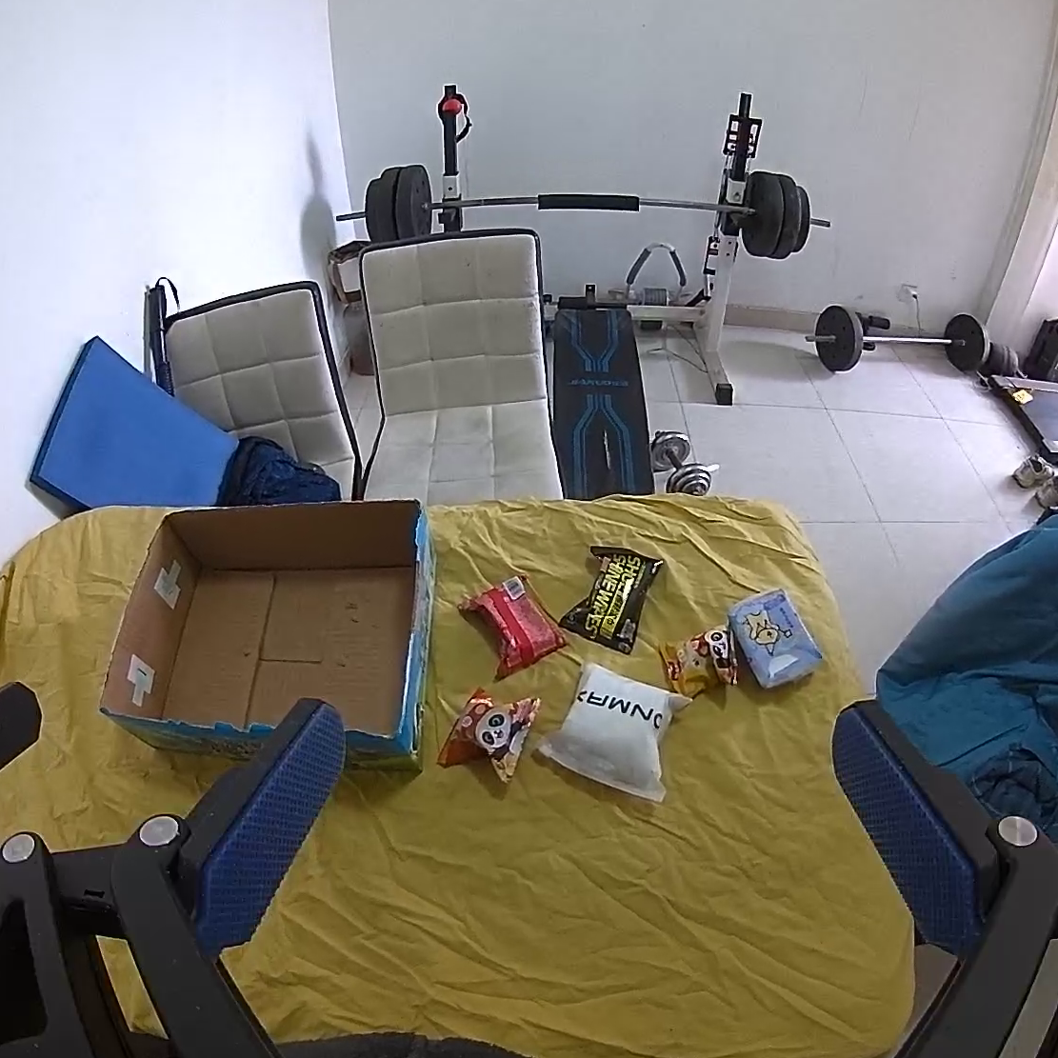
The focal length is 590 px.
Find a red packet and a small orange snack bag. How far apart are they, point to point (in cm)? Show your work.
Red packet: pixel (514, 625), depth ≈ 60.2 cm
Small orange snack bag: pixel (700, 661), depth ≈ 57.0 cm
Offset in the image plane ≈ 19.1 cm
Depth offset = 60.2 - 57.0 = 3.2 cm
Total distance = √(offset in the image plane² + depth offset²) = √(19.1² + 3.2²) = 19.4 cm
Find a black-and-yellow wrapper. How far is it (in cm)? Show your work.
Location: (614, 608)
Opposite edges: (593, 641), (627, 549)
Size in the image = √((627 - 593)² + (641 - 549)²) = 98 px
Real size ≈ 11.2 cm
Distance from the camera = focal length × real size / size in the image = 590 × 11.2 / 98 = 67.4 cm
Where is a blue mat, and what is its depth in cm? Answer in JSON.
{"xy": [117, 423], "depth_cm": 79.4}
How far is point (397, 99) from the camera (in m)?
1.65
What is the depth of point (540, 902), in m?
0.44
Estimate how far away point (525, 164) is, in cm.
186.9
